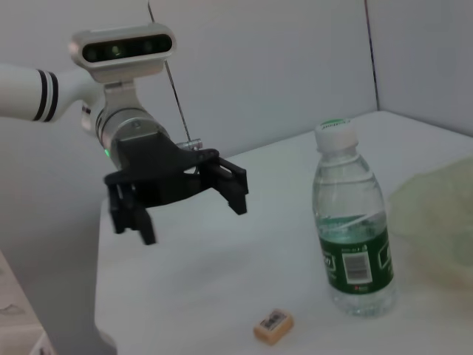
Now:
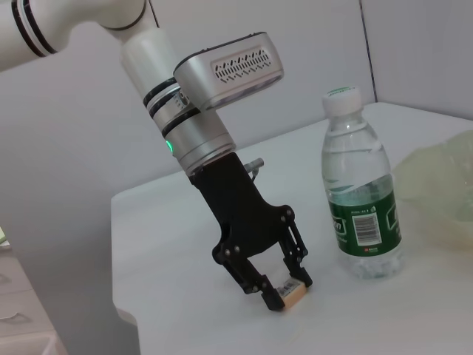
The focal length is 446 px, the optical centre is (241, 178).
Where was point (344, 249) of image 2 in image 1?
[334, 285]
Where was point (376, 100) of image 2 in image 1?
[378, 109]
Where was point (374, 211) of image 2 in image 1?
[365, 250]
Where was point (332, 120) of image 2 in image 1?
[324, 155]
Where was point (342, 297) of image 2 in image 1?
[329, 335]
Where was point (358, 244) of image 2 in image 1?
[348, 282]
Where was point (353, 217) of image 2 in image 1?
[343, 255]
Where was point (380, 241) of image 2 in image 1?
[370, 280]
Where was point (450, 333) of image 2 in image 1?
out of view
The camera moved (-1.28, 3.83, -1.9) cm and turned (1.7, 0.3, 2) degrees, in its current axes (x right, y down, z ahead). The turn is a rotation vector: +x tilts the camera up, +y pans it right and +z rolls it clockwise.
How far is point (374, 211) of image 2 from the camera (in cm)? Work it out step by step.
In image 1: (365, 250)
Lens distortion: small
With the camera's turn undone = (365, 250) rotated by (-1.7, -0.3, -2) degrees = (366, 259)
Disparity in y = 259 - 211 = 48 px
Pixels from centre = 259 - 178 = 81 px
Depth = (focal length * move down - pixels from centre * move ahead) / disparity = (446 * 3.83 - 81 * (-1.9)) / 48 = (1708.18 - (-153.9)) / 48 = 1862.08 / 48 = 38.8 cm
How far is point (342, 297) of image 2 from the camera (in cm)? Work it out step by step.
In image 1: (329, 335)
Lens distortion: small
With the camera's turn undone = (329, 335) rotated by (-1.7, -0.3, -2) degrees = (333, 347)
Disparity in y = 347 - 297 = 50 px
Pixels from centre = 347 - 178 = 169 px
Depth = (focal length * move down - pixels from centre * move ahead) / disparity = (446 * 3.83 - 169 * (-1.9)) / 50 = (1708.18 - (-321.1)) / 50 = 2029.28 / 50 = 40.6 cm
